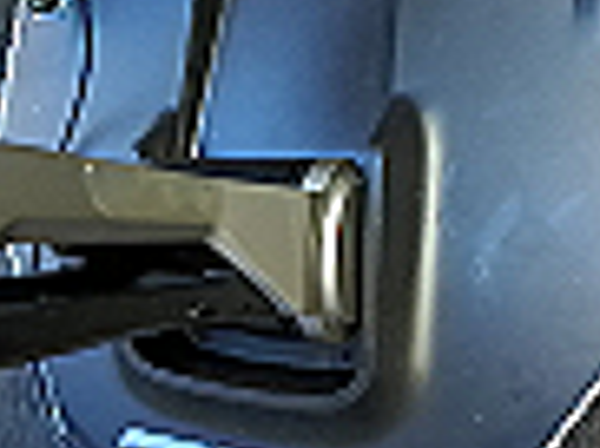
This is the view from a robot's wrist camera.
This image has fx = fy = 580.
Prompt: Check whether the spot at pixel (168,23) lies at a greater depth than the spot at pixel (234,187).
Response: yes

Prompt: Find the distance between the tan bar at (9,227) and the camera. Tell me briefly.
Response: The tan bar at (9,227) appears at a camera distance of 0.183 m.

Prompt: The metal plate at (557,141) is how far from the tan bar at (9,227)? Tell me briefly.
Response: Between the tan bar at (9,227) and the metal plate at (557,141), the distance is 0.342 m.

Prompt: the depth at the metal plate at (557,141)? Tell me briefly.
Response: In this image, the depth of the metal plate at (557,141) is roughly 0.389 m.

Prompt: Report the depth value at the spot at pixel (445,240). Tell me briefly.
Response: Looking through the camera, the spot at pixel (445,240) is about 0.410 m away.

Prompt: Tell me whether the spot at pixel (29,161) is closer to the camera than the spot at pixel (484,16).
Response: yes

